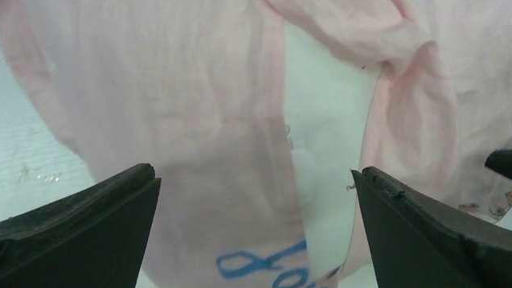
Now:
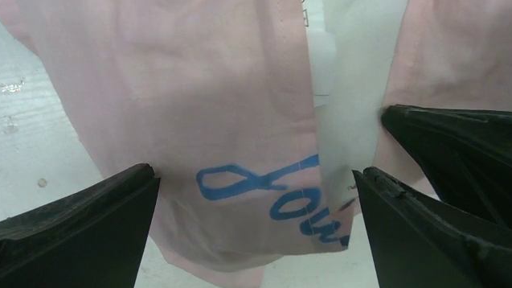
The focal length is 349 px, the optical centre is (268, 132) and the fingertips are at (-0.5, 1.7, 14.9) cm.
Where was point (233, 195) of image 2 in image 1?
[244, 274]
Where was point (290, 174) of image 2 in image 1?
[285, 256]
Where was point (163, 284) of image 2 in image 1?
out of view
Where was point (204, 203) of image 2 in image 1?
[222, 281]
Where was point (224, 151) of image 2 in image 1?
[236, 241]
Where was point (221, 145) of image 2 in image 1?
[233, 236]
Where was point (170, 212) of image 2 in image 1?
out of view
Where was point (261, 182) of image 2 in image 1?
[264, 264]
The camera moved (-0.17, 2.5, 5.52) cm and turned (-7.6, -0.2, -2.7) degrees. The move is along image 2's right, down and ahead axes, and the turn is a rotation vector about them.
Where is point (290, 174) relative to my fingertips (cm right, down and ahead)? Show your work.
Same point in image 1: (285, 256)
Lens distortion: small
Corrected for the turn = (285, 256) rotated by (7.6, 0.2, 2.7) degrees = (281, 207)
Parallax in y = 207 - 174 = 33 px
Pixels from centre = 207 - 132 = 75 px
Depth = (focal length * move down - pixels from centre * move ahead) / parallax = (349 * 2.5 - 75 * 5.52) / 33 = (872.5 - 414) / 33 = 458.5 / 33 = 13.9 cm
Right of the camera = (x - centre x) * depth / focal length = (290 - 268) * 13.9 / 349 = 0.9 cm
Down from the camera = (y - centre y) * depth / focal length = (174 - 132) * 13.9 / 349 = 1.7 cm
From the fingertips = (right, down, depth) - fingertips = (0.9, 1.7, 13.9) - (-0.5, 1.7, 14.9) = (1.4, 0.0, -1.0) cm
Would closing now pinch that exact spot? yes
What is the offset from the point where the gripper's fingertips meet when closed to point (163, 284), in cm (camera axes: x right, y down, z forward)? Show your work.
Same point in image 1: out of view, so can't triangulate
Estimated depth ≈ 30.5 cm
Right of the camera ≈ -9.3 cm
Down from the camera ≈ 13.4 cm
From the fingertips = (right, down, depth) - fingertips = (-9.3, 13.4, 30.5) - (-0.5, 1.7, 14.9) = (-8.8, 11.7, 15.6) cm
Would closing now pinch that exact spot? no
